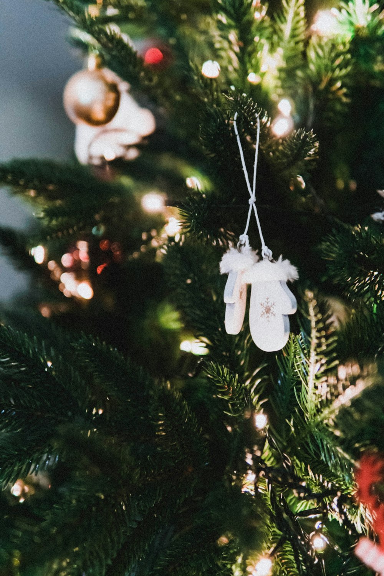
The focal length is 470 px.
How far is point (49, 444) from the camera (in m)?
0.254
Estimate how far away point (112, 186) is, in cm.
43.9
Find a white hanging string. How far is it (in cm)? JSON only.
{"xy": [251, 192], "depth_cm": 31.6}
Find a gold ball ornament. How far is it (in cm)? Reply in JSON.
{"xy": [91, 98], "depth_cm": 47.5}
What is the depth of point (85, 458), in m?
0.239
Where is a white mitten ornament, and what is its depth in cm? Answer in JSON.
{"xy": [270, 302], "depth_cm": 29.1}
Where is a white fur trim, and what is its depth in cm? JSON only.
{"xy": [271, 271], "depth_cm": 28.9}
